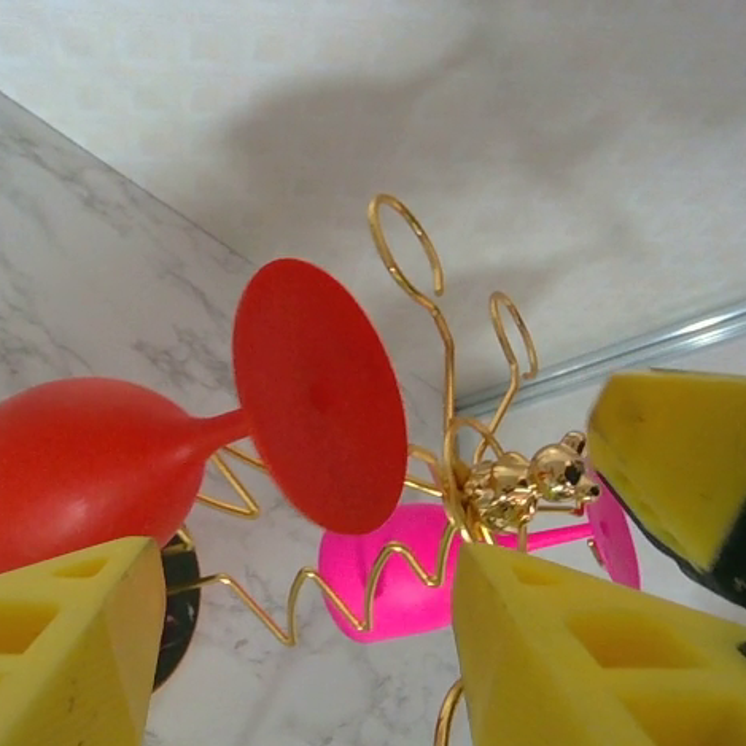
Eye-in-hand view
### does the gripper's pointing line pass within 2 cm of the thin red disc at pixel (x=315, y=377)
yes

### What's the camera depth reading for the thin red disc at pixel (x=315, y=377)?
17 cm

